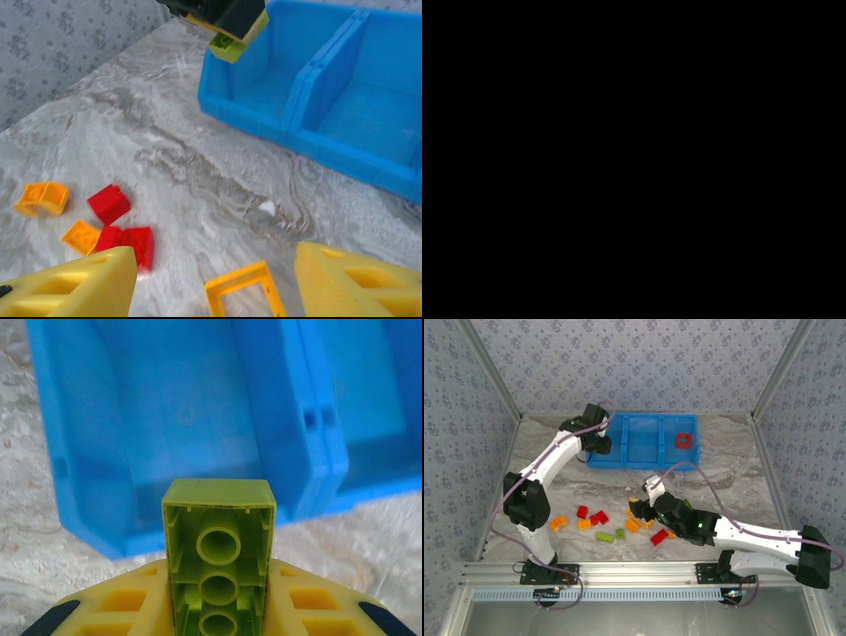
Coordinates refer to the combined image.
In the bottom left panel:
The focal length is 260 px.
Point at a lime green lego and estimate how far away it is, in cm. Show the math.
Position in the image: (219, 550)
Opposite edges: (167, 557), (268, 557)
Size in the image = 268 - 167 = 101 px
Actual size ≈ 3.0 cm
Depth = focal length × actual size / size in the image = 260 × 3.0 / 101 = 7.7 cm
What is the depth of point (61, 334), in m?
0.157
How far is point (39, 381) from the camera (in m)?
0.139
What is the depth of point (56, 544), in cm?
24.7
